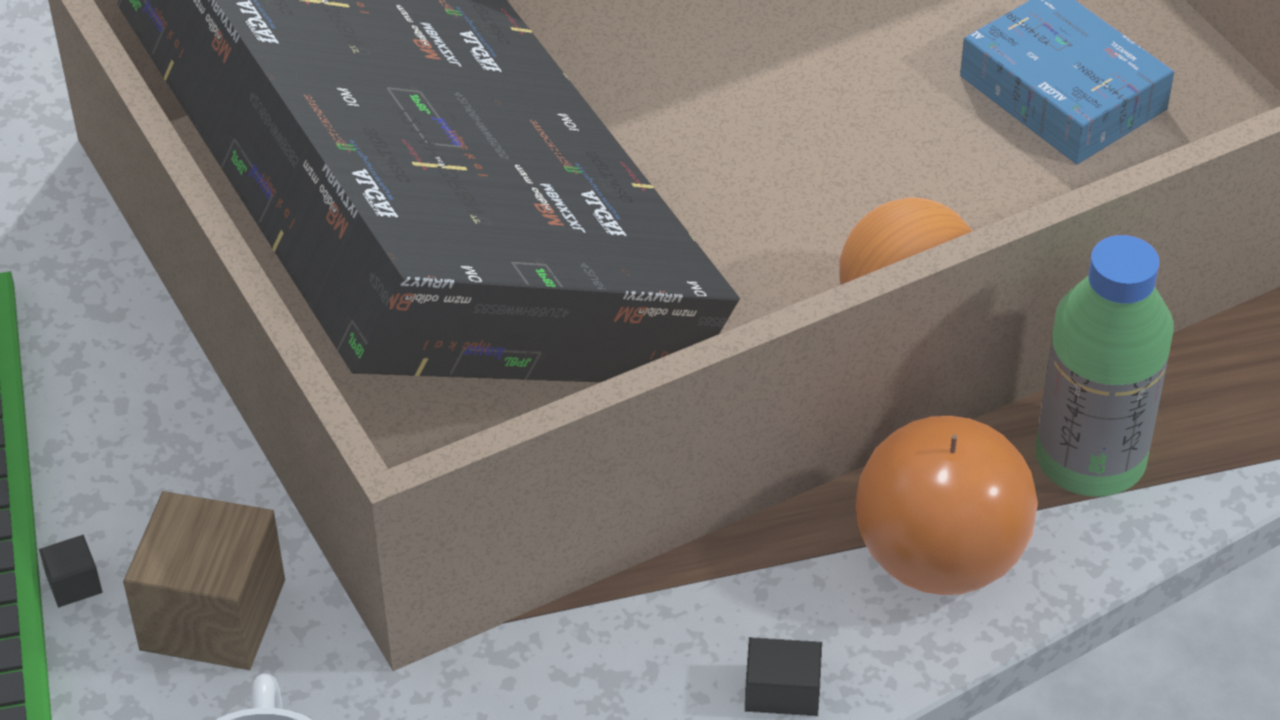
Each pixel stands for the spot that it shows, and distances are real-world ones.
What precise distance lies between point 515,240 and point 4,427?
26.9 centimetres

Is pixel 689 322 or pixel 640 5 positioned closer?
pixel 689 322

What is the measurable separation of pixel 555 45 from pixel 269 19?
0.234m

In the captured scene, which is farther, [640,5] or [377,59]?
[640,5]

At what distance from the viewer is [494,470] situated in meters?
1.196

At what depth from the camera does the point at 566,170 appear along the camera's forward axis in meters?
1.366

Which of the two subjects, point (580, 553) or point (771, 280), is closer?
point (580, 553)

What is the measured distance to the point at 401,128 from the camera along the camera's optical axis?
52.02 inches

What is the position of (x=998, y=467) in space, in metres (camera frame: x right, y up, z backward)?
(0.160, -0.048, -1.243)

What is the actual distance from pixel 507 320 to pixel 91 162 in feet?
1.081

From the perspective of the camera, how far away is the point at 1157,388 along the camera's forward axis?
1.281 m

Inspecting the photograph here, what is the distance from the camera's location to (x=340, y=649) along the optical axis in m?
1.267

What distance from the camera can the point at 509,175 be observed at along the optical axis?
1334 millimetres

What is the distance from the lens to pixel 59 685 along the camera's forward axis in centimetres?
125.5

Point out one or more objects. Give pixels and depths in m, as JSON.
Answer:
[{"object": "bottle", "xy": [1105, 372], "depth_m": 1.259}, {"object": "cube", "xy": [70, 571], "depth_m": 1.271}]

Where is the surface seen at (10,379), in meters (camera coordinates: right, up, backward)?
(-0.308, -0.010, -1.361)

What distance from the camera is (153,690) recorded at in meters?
1.252

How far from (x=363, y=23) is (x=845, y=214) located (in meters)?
0.269
